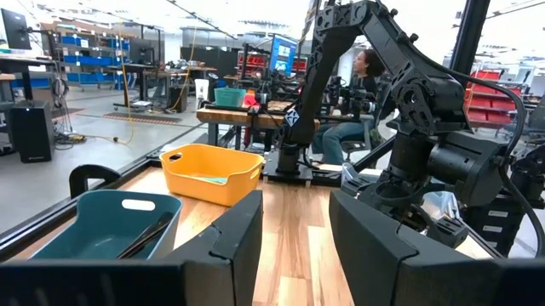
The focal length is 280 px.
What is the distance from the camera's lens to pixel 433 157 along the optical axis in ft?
1.115

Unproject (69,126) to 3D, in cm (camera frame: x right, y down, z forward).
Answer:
(-279.9, -39.8, 373.3)

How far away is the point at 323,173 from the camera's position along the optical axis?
753 millimetres

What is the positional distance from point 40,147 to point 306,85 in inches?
132.24

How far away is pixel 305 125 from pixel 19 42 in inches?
170.49

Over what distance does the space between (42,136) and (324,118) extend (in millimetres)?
2919

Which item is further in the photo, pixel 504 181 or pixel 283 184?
pixel 283 184

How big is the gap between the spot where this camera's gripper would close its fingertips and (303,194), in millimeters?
554

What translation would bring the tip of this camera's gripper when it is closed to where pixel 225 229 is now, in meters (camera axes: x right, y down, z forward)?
(-0.023, 0.000, -0.038)

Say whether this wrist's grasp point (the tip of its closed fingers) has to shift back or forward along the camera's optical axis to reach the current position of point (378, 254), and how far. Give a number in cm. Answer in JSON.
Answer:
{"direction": "back", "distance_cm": 4.1}

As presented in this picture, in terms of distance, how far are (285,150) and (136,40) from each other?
537.4 cm

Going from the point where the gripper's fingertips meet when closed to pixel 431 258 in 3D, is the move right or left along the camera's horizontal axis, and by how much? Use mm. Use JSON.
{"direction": "right", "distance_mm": 23}

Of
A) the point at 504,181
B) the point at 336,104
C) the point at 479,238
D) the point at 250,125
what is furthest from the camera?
the point at 336,104

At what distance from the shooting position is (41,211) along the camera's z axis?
1.965 metres

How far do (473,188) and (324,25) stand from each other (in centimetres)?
36.9

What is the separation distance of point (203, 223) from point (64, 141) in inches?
154.01

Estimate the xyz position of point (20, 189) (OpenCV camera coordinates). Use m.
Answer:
(-2.080, 0.284, 2.235)

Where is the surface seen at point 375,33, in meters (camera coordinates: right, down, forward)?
(0.157, -0.189, 0.424)

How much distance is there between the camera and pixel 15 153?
9.755ft

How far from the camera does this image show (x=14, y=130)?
2.717 meters

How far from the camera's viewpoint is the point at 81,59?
16.322 ft

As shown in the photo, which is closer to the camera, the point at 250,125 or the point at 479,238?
the point at 479,238

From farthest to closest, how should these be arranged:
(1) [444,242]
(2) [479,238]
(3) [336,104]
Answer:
(3) [336,104], (2) [479,238], (1) [444,242]

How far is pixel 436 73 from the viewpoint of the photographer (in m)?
0.366

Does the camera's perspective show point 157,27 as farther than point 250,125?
Yes

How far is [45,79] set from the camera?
3639 millimetres

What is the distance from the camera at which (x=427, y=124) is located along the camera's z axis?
13.48 inches
